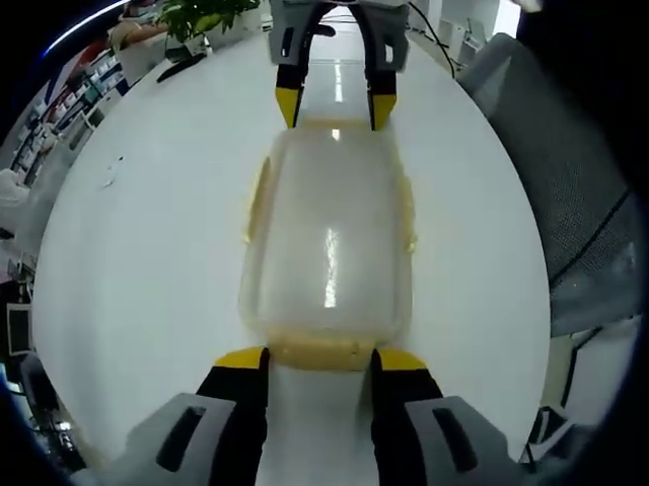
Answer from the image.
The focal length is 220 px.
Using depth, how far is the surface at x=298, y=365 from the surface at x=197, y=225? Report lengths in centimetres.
Roughly 13.5 centimetres
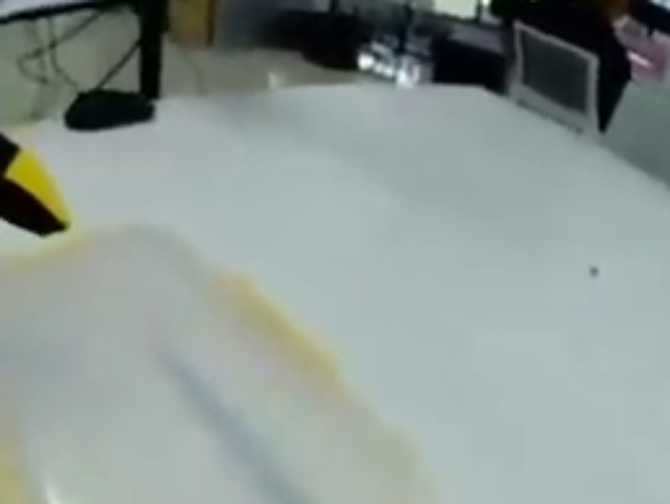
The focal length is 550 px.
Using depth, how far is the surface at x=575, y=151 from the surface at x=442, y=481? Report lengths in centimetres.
Roughly 77.3 centimetres
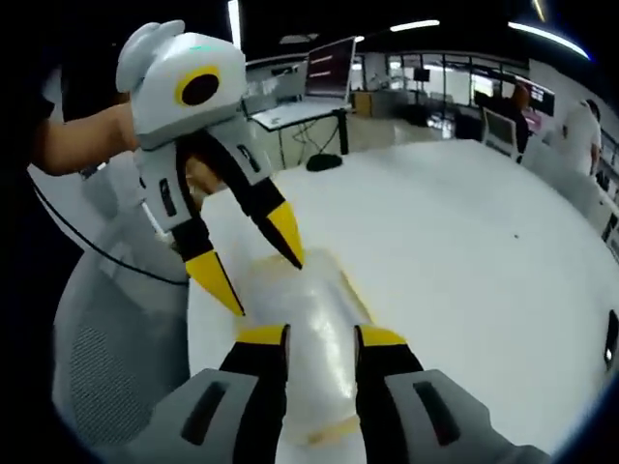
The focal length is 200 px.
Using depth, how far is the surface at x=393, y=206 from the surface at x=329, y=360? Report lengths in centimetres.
Roughly 29.4 centimetres
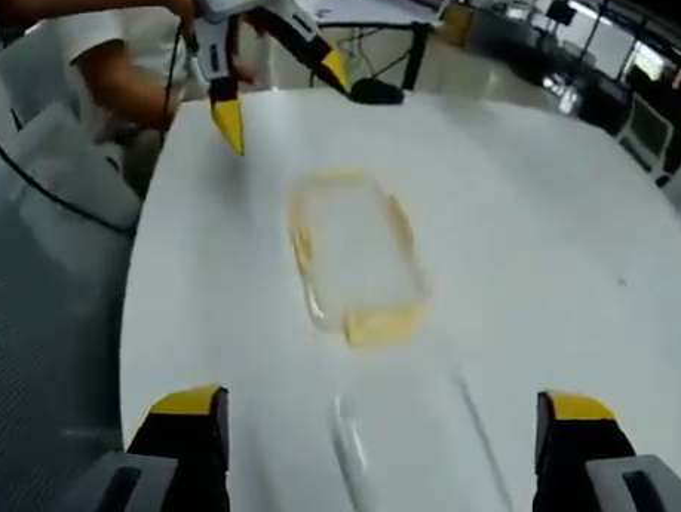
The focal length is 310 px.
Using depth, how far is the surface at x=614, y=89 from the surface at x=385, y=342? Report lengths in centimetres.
Roughly 449.9 centimetres
